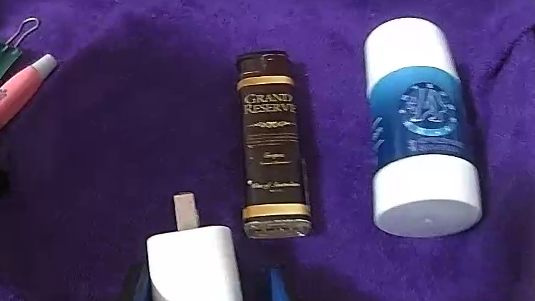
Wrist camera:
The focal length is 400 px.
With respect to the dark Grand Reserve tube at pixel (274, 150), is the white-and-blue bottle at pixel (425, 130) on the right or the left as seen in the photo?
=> right
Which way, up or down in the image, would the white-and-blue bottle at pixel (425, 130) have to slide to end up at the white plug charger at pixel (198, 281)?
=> down
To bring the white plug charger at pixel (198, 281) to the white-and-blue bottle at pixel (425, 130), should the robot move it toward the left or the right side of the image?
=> right
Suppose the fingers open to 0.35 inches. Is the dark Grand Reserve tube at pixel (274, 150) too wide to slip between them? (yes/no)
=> yes
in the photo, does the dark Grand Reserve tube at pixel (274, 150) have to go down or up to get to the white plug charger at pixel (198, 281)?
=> down
